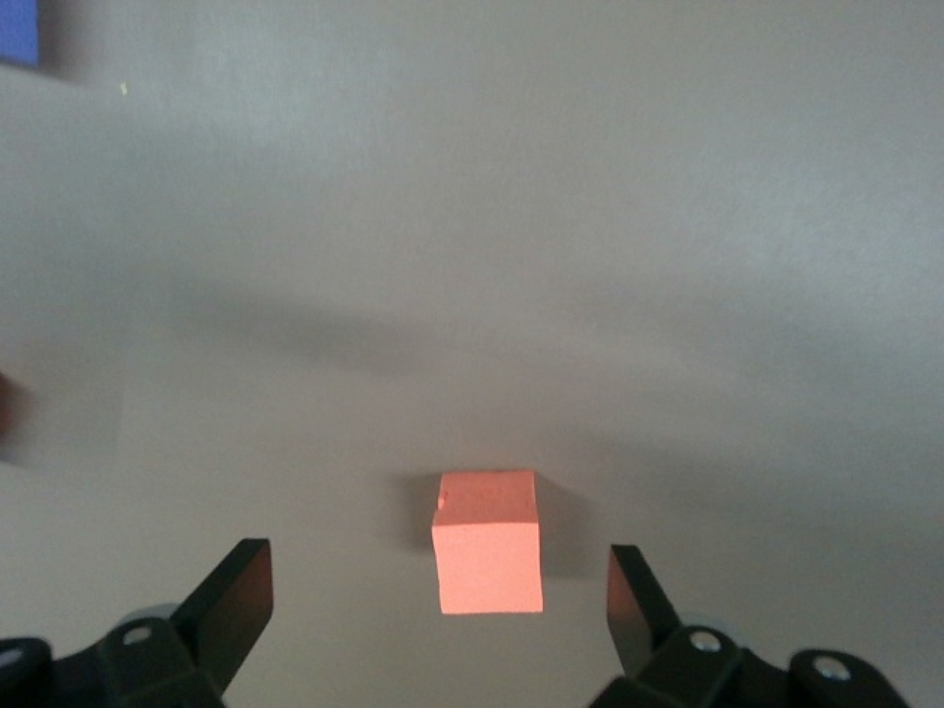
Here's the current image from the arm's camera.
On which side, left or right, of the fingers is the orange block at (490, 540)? right
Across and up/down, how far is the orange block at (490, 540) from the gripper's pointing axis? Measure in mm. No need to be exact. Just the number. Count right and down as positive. 18, 50
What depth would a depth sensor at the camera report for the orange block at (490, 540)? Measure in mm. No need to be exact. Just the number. 315
